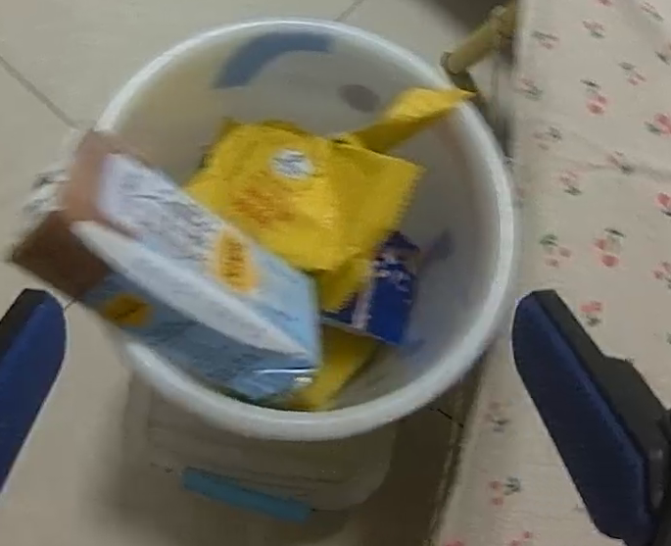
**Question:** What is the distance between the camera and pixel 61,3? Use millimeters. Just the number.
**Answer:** 583

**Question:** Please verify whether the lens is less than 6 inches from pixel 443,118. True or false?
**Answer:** false

